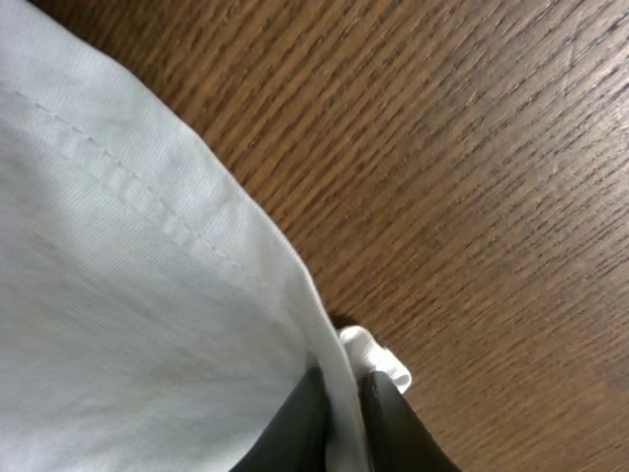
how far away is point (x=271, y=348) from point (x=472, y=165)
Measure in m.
0.056
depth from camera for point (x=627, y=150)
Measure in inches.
2.8
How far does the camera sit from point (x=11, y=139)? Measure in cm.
7.8
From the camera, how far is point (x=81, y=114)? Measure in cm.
7.5
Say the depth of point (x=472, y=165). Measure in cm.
7.4
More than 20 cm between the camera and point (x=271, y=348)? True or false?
false
